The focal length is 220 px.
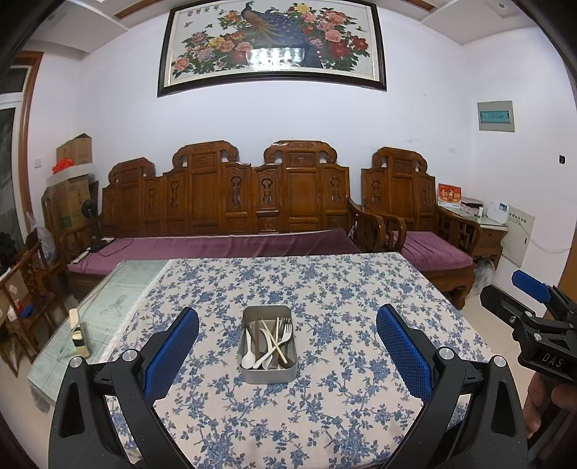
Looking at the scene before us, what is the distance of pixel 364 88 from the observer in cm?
131.6

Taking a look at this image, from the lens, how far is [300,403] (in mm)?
352

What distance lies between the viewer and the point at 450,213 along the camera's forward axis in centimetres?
137.4

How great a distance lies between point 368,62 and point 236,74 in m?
1.030

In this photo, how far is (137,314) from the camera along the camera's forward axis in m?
0.555

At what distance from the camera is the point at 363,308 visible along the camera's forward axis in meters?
0.622

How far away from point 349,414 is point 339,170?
1.495 m

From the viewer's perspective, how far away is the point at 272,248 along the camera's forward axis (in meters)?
1.279

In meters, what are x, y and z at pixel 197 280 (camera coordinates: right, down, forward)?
(-0.334, 0.129, 0.766)

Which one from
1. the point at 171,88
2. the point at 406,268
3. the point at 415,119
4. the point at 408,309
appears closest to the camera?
the point at 408,309

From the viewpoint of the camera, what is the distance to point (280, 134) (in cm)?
144.6

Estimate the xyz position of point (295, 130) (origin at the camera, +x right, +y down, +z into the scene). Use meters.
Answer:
(0.053, -0.825, 1.440)

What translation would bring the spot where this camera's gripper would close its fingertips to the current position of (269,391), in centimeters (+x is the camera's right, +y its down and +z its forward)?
(-3.8, 26.1, 24.9)

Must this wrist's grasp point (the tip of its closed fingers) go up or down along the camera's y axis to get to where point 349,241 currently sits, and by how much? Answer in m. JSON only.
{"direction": "up", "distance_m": 0.062}

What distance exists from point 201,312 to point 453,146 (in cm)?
222.7

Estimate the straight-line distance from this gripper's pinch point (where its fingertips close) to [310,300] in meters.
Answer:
0.560

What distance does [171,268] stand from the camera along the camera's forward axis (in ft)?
2.763

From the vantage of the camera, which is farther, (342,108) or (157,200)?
(157,200)

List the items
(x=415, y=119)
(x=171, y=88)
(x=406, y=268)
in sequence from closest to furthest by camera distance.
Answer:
(x=406, y=268), (x=171, y=88), (x=415, y=119)

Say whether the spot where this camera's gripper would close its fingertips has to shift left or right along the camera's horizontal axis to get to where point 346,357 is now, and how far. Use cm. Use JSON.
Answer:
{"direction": "right", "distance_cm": 13.7}

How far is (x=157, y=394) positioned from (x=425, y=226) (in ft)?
6.331

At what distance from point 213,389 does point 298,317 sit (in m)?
0.305

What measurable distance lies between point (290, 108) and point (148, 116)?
1.149 metres

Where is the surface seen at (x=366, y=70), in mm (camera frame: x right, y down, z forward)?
(607, -1356, 1241)

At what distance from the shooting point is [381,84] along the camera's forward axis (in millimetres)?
1286

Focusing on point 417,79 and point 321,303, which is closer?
point 321,303
